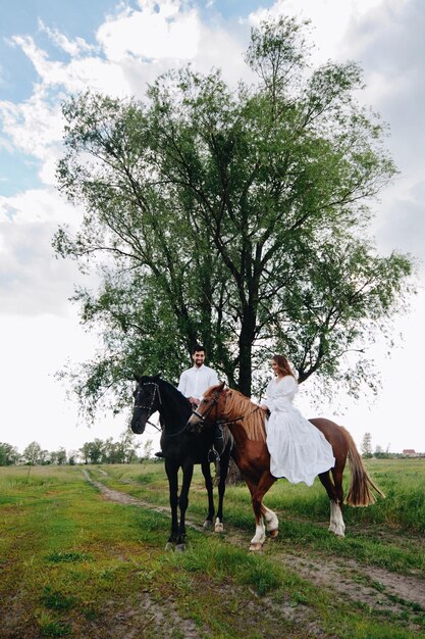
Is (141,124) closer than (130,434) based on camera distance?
Yes

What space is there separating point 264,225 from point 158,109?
6.17 m

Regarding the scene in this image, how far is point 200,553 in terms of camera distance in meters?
6.49

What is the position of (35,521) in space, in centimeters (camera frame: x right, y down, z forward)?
(-419, 476, 1034)

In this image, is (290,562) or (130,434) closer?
(290,562)

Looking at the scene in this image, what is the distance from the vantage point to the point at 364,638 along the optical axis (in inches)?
157

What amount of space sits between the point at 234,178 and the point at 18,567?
570 inches

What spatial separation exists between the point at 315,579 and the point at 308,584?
44cm

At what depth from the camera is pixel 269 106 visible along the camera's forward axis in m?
15.9

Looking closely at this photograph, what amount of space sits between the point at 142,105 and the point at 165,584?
58.8ft

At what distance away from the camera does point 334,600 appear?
16.7 feet

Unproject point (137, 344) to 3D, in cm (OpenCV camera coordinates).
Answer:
(-287, 95, 1666)

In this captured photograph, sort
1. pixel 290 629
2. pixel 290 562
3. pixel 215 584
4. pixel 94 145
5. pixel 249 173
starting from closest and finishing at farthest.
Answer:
pixel 290 629 < pixel 215 584 < pixel 290 562 < pixel 249 173 < pixel 94 145

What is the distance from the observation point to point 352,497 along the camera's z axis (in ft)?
30.0

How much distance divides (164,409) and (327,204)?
12.5m

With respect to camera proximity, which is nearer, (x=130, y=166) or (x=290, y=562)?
(x=290, y=562)

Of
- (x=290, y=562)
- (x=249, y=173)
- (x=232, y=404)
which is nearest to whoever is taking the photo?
(x=290, y=562)

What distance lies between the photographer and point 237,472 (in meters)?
18.8

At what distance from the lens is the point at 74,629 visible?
4.47 meters

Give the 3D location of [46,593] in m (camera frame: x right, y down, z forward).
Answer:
(-1.96, 3.23, 5.16)

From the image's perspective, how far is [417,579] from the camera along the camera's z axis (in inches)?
239

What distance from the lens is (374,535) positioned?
8.88 metres

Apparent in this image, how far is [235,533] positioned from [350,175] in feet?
50.2
